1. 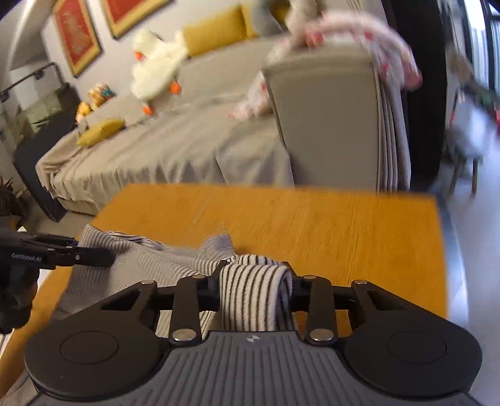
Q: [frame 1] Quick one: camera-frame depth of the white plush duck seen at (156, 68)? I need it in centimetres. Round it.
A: 116 cm, roughly.
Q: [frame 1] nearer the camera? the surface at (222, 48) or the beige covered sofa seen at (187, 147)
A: The nearer one is the beige covered sofa seen at (187, 147).
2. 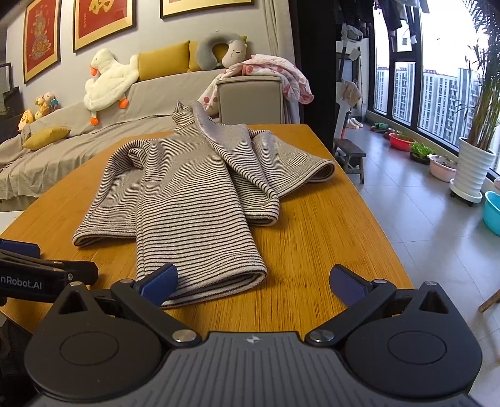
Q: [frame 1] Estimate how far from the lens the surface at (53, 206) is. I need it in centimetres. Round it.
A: It's roughly 173 cm from the lens.
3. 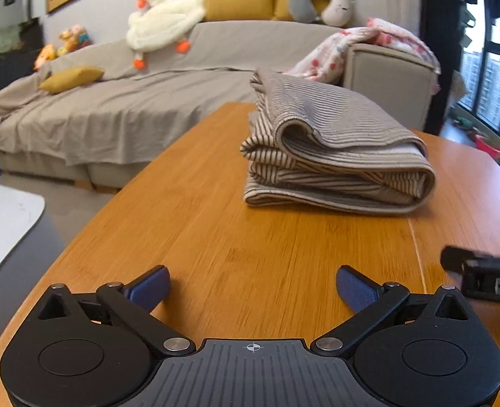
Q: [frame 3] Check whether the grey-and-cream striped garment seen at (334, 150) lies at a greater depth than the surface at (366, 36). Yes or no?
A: No
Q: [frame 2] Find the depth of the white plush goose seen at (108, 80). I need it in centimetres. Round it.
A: 129 cm, roughly.
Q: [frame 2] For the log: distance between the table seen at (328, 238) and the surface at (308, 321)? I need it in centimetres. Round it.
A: My estimate is 9 cm.
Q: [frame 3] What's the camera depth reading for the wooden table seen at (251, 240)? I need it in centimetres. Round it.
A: Roughly 19 cm.
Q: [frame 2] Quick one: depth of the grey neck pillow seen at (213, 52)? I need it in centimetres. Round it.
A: It's 123 cm away.
